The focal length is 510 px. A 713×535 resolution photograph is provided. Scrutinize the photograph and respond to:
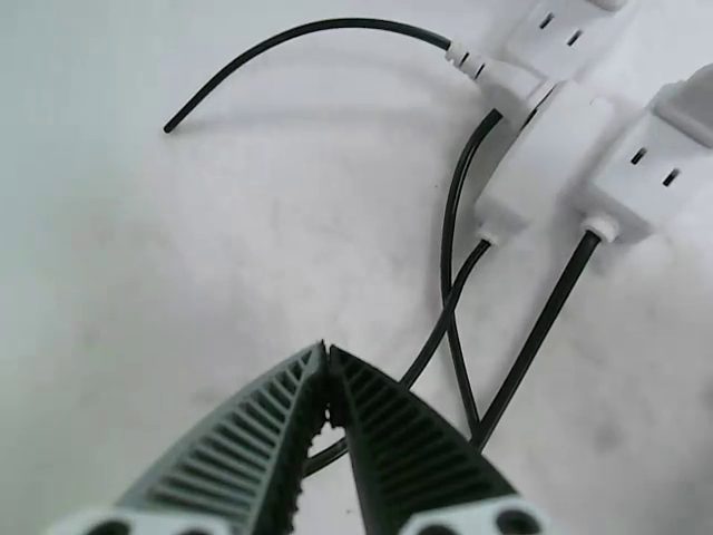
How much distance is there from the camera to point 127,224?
0.592 ft

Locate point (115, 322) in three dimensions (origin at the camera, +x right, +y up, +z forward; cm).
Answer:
(-7.9, -2.1, 17.5)

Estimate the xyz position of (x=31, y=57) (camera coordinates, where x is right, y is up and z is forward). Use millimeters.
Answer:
(-122, 79, 196)

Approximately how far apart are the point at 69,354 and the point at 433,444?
13.8 cm

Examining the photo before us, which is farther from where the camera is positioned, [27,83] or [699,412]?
[27,83]

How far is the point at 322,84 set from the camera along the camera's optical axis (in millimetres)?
179

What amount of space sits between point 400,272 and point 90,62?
141mm

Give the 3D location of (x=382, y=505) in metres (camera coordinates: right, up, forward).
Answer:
(0.006, -0.040, 0.084)

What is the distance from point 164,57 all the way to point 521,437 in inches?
7.06

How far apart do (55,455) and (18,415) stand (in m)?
0.02

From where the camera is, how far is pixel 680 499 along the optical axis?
0.14 m

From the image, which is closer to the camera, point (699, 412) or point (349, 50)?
point (699, 412)

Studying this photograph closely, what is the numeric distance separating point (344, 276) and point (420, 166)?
45 millimetres

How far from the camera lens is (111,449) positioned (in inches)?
6.64

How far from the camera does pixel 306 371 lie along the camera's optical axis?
4.61 inches

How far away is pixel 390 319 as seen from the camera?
0.16 metres

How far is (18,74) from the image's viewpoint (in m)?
0.20

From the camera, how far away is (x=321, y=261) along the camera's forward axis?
169mm

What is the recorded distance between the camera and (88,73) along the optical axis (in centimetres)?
19.2

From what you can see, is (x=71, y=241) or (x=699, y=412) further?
(x=71, y=241)

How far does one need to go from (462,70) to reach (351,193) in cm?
5.2
